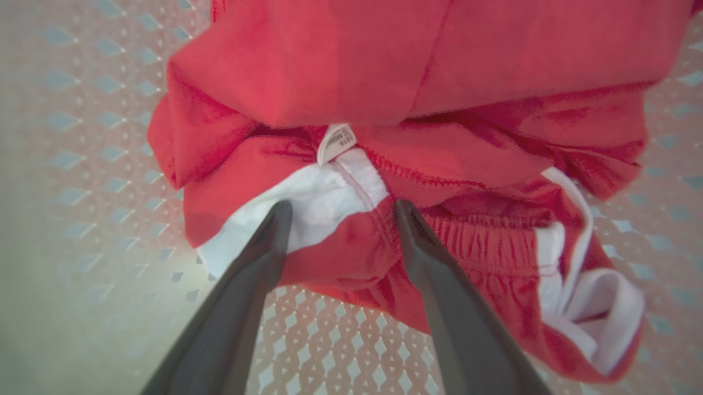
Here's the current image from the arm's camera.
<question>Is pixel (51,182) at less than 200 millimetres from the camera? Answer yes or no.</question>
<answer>yes</answer>
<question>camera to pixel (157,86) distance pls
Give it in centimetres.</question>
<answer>11.6</answer>
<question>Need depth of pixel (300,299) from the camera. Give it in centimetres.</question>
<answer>14.4</answer>
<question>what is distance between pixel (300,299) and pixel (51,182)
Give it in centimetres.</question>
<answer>11.3</answer>
